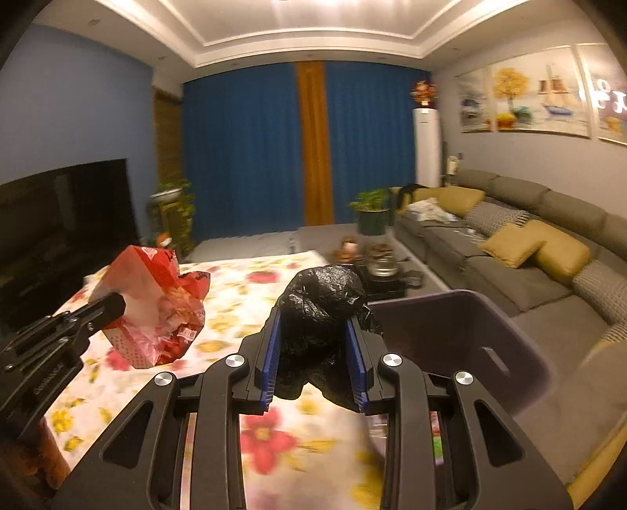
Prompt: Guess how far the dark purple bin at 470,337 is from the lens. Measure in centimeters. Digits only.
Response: 31.4

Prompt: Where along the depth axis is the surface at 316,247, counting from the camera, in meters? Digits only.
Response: 1.611

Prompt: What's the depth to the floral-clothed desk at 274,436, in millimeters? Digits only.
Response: 200

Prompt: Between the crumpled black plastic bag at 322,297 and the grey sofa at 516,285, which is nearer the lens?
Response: crumpled black plastic bag

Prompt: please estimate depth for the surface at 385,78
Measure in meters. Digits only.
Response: 2.602

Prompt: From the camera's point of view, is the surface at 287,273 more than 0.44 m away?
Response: Yes

